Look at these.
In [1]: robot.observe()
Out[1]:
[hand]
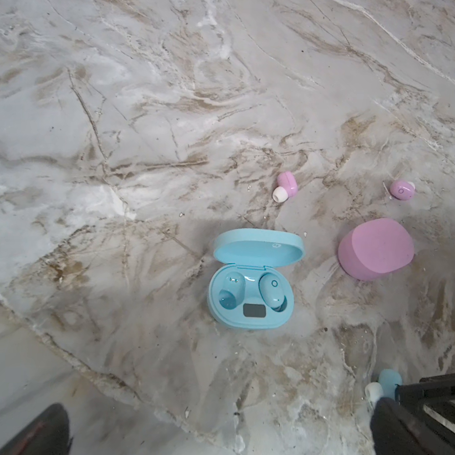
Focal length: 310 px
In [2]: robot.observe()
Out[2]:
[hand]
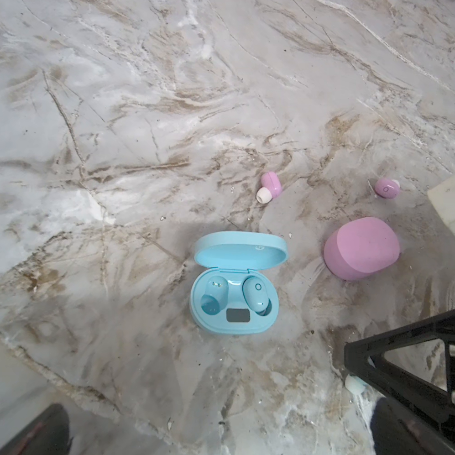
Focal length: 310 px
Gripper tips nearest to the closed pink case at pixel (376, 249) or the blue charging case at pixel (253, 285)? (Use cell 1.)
the blue charging case
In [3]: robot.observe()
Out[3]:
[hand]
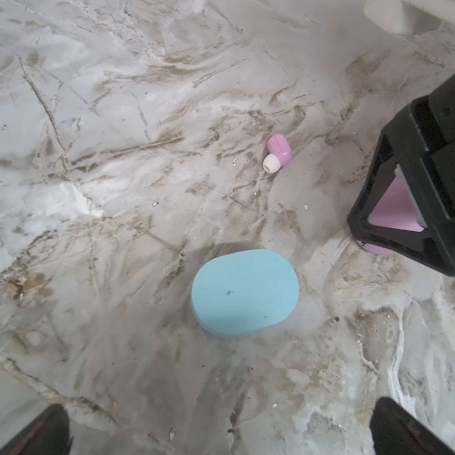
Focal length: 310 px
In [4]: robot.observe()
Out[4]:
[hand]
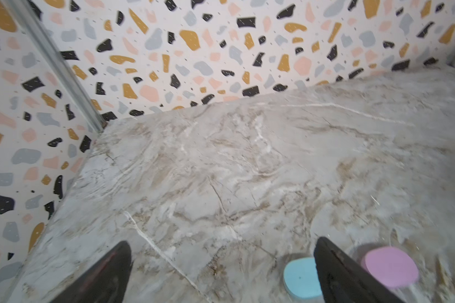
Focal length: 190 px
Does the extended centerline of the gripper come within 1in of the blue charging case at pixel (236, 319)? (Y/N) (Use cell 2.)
N
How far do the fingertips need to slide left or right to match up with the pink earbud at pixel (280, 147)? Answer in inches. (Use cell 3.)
right 1.8in
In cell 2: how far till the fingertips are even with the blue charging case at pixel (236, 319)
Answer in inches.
3.6in
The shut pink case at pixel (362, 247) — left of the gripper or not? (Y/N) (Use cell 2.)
N
